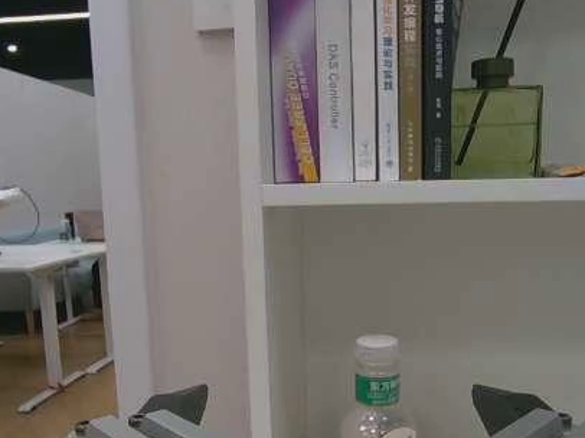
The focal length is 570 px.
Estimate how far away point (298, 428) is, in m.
0.666
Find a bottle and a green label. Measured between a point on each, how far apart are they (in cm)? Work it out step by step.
Bottle: pixel (375, 422), depth ≈ 50.3 cm
Green label: pixel (372, 391), depth ≈ 50.2 cm
Gap across the image ≈ 2.9 cm
Depth gap = 50.3 − 50.2 = 0.1 cm
Straight-line distance = √(gap across the image² + depth gap²) = √(2.9² + 0.1²) = 2.9 cm
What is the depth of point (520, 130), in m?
0.545
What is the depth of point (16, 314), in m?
4.393
